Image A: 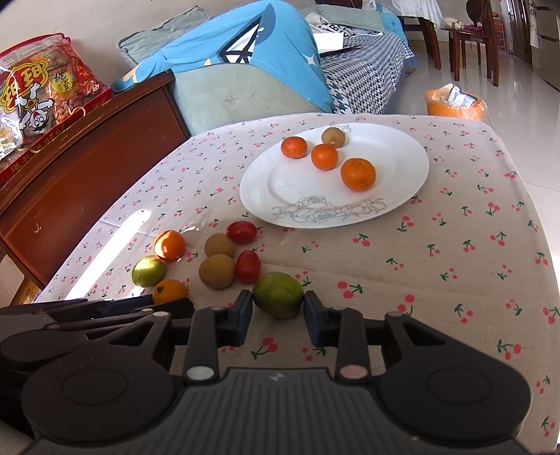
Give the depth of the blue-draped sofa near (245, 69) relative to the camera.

About 38.5 centimeters

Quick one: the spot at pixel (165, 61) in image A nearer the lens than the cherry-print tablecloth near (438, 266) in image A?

No

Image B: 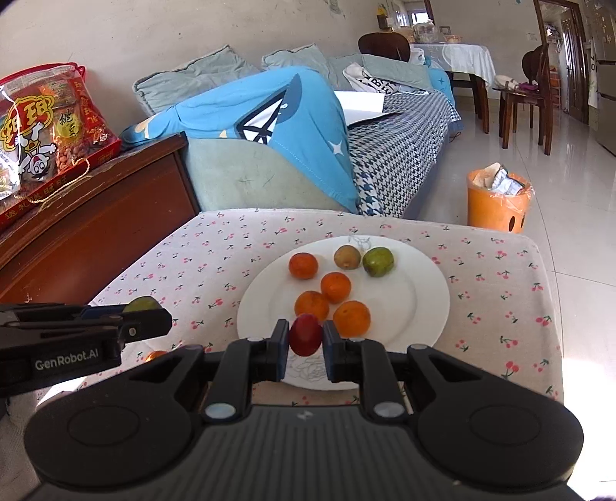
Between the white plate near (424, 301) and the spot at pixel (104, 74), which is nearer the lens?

The white plate near (424, 301)

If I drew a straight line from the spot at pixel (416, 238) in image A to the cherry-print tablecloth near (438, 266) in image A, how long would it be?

About 3.1 centimeters

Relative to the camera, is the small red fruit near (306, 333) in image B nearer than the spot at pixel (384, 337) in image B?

Yes

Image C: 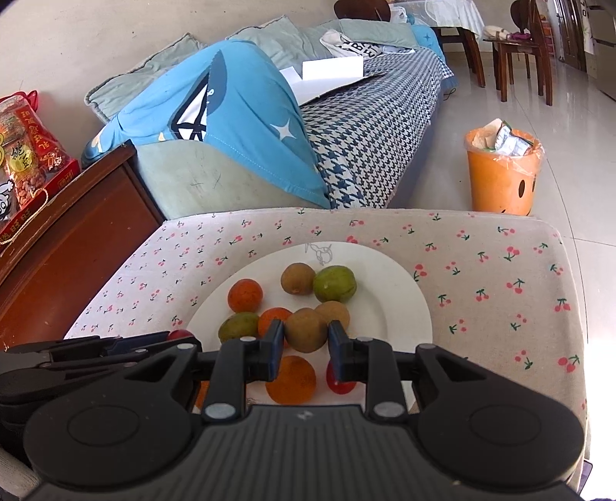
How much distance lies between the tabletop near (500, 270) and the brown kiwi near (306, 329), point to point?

About 17.0 centimeters

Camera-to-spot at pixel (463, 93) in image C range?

About 154.9 centimeters

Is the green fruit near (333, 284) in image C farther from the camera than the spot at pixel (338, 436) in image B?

Yes

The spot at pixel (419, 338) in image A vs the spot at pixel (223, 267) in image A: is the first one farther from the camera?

No

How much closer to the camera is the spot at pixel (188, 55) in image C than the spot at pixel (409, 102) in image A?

45.5 centimeters

